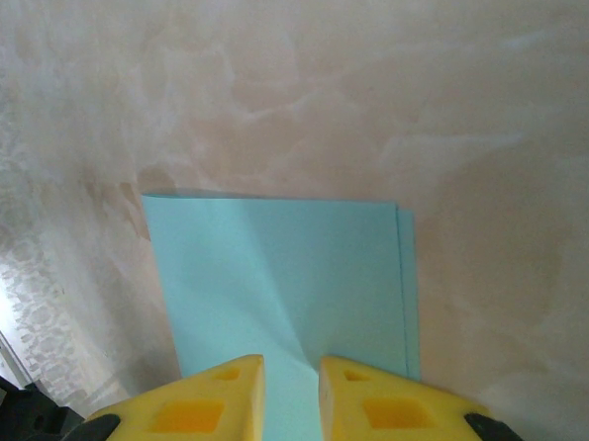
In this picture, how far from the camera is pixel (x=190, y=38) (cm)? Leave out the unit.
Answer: 9.5
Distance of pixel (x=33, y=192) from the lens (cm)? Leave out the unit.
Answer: 22.9
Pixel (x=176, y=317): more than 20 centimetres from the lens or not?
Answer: No.
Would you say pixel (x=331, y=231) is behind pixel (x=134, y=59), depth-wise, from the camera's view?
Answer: No.
